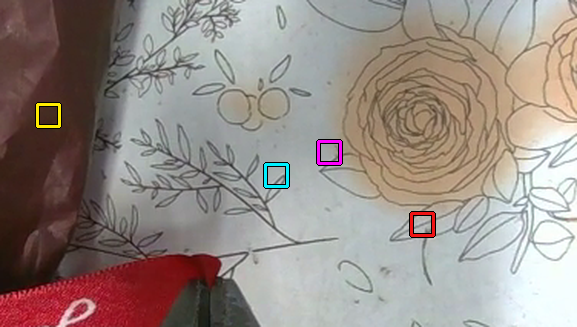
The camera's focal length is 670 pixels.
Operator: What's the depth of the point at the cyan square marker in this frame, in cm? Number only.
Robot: 18
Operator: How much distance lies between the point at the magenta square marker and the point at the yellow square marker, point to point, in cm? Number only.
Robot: 7
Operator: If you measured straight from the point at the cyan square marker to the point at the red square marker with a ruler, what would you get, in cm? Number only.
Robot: 4
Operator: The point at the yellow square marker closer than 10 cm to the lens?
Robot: Nope
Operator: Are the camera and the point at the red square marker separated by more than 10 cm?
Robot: Yep
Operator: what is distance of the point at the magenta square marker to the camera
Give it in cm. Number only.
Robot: 17
